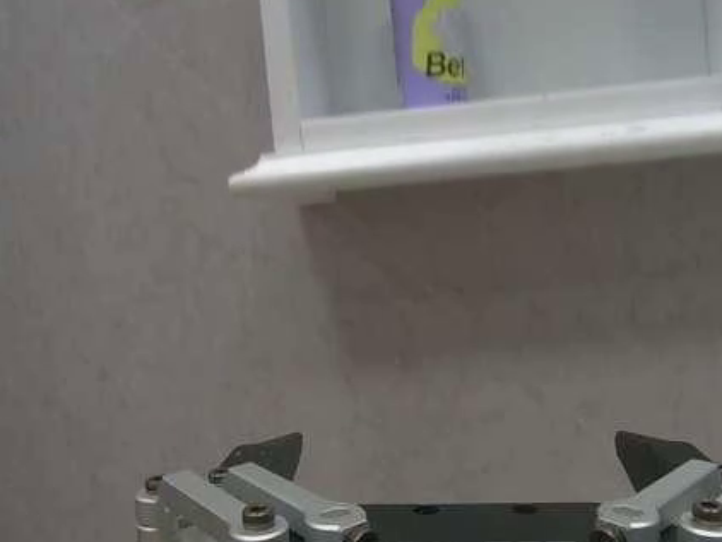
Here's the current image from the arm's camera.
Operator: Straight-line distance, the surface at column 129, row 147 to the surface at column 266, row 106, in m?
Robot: That's roughly 0.113 m.
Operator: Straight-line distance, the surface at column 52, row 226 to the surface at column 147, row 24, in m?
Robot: That's roughly 0.174 m.
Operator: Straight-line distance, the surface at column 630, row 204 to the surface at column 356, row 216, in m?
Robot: That's roughly 0.197 m.
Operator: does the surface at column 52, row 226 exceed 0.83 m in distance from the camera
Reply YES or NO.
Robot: NO.
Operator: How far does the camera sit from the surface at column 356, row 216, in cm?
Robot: The camera is 50.0 cm from the surface at column 356, row 216.
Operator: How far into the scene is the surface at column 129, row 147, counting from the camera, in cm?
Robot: Somewhere near 53.7 cm.
